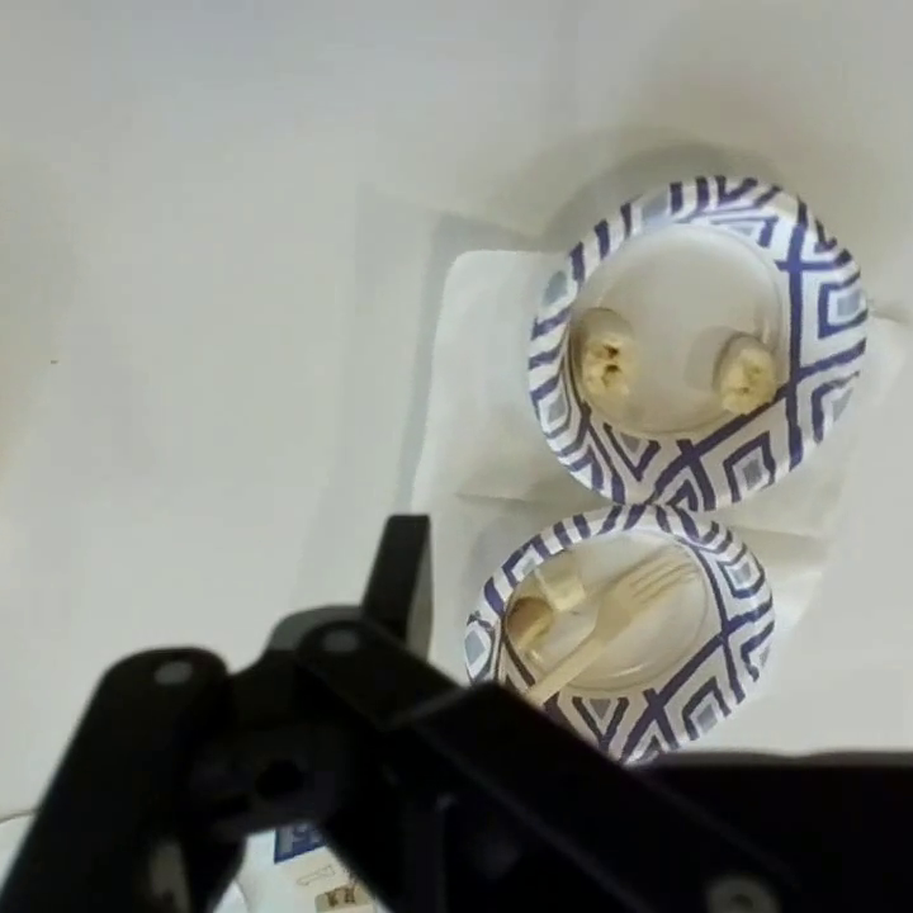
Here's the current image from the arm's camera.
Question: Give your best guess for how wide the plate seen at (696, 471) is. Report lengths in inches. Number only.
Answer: 5.8

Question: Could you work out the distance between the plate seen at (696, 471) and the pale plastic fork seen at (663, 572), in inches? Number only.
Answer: 2.5

